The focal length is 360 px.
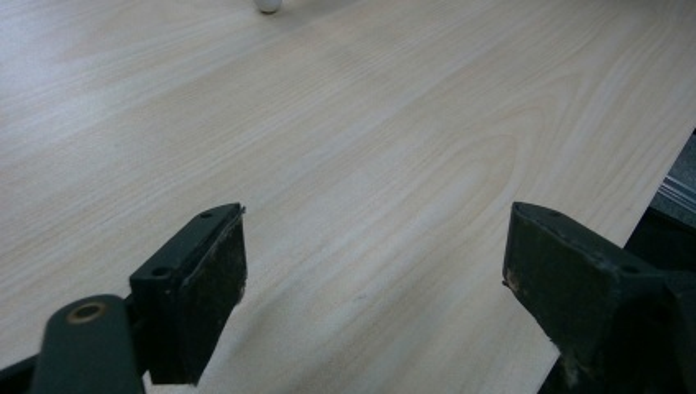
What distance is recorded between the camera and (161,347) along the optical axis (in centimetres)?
6.4

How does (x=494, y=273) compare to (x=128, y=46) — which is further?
(x=128, y=46)

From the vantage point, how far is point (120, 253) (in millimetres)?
123

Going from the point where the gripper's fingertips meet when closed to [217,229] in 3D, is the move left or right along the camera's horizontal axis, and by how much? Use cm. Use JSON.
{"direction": "left", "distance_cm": 3.9}

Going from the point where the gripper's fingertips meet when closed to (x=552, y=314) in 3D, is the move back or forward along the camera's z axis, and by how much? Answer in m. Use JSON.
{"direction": "back", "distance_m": 0.036}

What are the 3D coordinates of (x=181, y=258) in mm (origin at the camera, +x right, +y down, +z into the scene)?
(-32, 12, 67)

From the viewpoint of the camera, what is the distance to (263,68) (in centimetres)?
18.5

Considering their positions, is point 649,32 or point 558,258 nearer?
point 558,258

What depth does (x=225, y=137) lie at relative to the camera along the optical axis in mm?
156

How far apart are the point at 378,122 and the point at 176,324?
13.0cm

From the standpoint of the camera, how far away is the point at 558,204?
154mm

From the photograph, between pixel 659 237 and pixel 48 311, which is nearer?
pixel 48 311

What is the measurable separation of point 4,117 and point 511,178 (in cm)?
22.1

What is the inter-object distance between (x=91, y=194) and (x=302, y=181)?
80 mm

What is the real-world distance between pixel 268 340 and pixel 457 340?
0.201 feet

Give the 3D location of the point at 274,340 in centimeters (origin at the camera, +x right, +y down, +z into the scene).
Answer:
(-2.3, 4.5, 11.2)

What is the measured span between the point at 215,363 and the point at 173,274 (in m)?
0.058

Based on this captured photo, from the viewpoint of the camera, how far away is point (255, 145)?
0.510 ft

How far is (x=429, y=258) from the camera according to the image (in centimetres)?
13.3

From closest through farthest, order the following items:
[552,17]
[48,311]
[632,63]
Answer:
[48,311], [632,63], [552,17]

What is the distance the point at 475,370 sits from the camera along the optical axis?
0.113 metres

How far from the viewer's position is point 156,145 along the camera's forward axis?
0.492ft

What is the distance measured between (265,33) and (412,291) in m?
0.163

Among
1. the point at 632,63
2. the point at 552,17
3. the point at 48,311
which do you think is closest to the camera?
the point at 48,311

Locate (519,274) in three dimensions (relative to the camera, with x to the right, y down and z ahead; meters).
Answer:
(0.043, 0.020, 0.090)

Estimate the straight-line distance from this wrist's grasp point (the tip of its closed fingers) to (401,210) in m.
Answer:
0.033

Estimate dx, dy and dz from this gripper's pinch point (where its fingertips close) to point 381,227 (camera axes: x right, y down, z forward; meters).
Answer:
(0.003, 0.004, 0.025)
